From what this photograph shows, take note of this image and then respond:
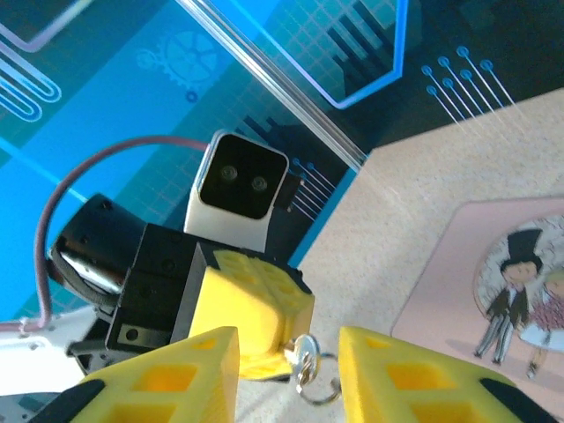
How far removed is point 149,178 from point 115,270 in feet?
1.864

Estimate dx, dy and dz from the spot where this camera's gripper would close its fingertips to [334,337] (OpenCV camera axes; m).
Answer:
(0.079, 0.157, 0.449)

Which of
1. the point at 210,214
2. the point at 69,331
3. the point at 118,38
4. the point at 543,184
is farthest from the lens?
the point at 118,38

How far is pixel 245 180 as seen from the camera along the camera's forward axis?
0.639ft

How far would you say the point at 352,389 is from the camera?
8.0 cm

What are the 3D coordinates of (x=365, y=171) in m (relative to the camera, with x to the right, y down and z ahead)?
(0.202, -0.108, 0.852)

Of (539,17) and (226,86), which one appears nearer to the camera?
(539,17)

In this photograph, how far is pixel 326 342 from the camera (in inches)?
21.63

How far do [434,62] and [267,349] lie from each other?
63.1 cm

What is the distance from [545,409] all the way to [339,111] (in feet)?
2.466

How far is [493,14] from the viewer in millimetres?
481

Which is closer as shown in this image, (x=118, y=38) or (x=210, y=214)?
(x=210, y=214)

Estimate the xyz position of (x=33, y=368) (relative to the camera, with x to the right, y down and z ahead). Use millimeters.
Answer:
(-202, 124, 276)

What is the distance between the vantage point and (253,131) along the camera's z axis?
0.860 m

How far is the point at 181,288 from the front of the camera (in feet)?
0.592

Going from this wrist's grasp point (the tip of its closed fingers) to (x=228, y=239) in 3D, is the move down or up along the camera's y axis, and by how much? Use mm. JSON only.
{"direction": "up", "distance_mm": 21}

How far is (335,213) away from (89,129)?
22.50 inches

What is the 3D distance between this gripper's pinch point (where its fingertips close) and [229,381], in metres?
0.018

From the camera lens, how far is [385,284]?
530mm

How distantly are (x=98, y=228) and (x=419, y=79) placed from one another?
0.620m

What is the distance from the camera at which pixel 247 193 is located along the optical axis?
0.646 feet

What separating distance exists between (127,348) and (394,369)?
148 millimetres

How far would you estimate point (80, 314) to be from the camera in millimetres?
305

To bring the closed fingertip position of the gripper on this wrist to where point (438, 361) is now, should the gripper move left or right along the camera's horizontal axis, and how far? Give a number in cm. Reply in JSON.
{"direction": "right", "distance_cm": 3.0}

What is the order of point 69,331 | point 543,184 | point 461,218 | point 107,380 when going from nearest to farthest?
point 107,380, point 69,331, point 461,218, point 543,184

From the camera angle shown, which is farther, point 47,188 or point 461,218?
point 47,188

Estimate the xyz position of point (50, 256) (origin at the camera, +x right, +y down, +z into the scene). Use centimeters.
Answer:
(-15.5, 2.8, 22.8)
